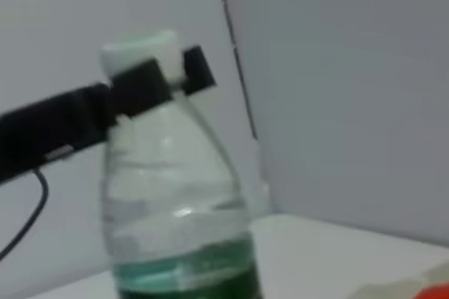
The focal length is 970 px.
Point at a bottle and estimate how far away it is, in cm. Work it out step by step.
Pixel: (175, 217)
Opposite edges: (114, 273), (251, 242)
Apparent span = sqrt((251 - 114)^2 + (273 - 242)^2) = 140 px
Actual span ≈ 6.2 cm
Depth = focal length * actual span / apparent span = 970 * 6.2 / 140 = 43.0 cm
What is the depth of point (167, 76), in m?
0.42
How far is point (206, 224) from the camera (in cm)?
41.1
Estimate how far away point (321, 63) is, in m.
0.88
